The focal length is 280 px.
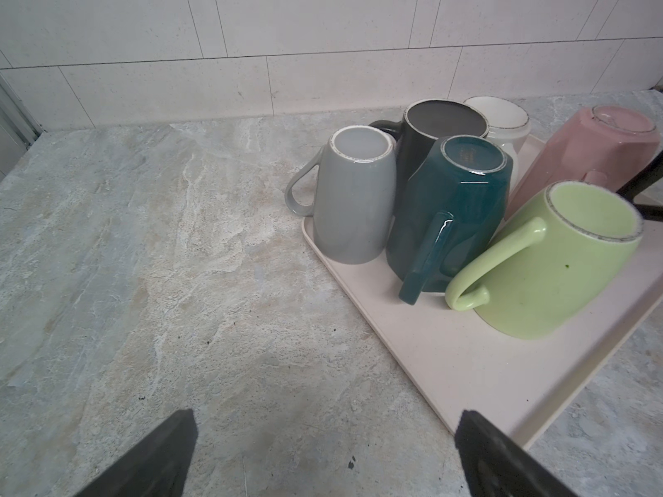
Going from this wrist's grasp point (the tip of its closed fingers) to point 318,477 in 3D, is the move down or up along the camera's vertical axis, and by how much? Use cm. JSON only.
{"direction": "down", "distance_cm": 8.7}

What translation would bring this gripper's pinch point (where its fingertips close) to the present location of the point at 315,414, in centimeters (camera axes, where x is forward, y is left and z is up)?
(11.1, 0.9, -6.0)

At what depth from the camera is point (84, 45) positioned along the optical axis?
0.410 m

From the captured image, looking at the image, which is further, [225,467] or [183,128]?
[183,128]

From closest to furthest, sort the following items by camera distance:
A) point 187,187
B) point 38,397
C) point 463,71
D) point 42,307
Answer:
point 38,397
point 42,307
point 187,187
point 463,71

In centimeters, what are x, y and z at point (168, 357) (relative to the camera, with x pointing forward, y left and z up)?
(22.5, 13.6, -8.5)

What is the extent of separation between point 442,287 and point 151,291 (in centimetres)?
27.8

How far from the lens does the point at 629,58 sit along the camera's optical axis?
0.564 m

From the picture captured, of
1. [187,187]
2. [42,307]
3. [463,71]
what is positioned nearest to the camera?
[42,307]

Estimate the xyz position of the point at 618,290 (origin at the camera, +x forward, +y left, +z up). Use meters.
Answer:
(0.276, -0.281, -0.038)

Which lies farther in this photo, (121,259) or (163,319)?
(121,259)

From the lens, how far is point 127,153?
1.336 ft

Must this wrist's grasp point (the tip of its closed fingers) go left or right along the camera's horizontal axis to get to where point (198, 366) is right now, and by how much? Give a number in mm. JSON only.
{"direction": "left", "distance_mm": 106}

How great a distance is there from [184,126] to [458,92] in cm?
50.1

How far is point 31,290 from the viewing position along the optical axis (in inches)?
10.27

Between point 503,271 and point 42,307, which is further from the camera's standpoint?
point 42,307

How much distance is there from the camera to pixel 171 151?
1.346ft

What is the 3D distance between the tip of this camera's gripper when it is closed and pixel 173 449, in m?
0.045

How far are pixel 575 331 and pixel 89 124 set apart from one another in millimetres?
723

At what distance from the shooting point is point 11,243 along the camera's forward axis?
297 millimetres

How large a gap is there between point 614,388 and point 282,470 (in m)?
0.264

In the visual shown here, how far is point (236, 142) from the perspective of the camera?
16.95 inches

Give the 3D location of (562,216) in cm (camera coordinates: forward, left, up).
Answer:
(18.3, -14.8, 1.9)

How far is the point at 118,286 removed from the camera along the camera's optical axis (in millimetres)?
266

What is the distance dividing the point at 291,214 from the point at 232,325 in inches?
5.57

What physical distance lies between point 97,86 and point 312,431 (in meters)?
0.567

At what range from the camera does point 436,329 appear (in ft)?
0.801
